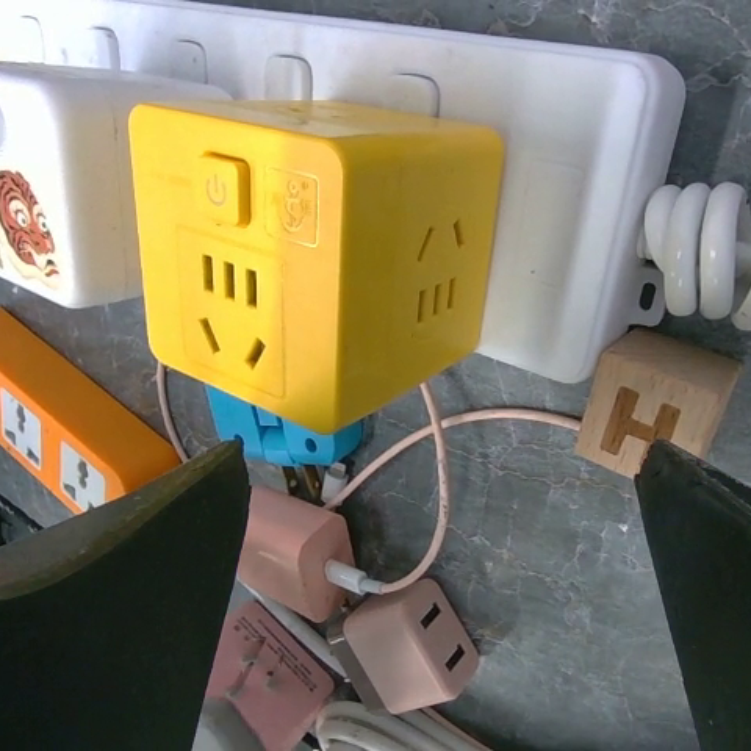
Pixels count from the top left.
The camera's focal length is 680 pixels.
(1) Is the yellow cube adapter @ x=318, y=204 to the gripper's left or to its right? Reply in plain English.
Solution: Left, no doubt.
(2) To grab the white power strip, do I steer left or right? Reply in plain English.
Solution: Right, I think.
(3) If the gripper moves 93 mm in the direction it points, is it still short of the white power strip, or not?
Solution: no
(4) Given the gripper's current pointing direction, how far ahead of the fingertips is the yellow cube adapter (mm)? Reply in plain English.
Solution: 18 mm from the fingertips.
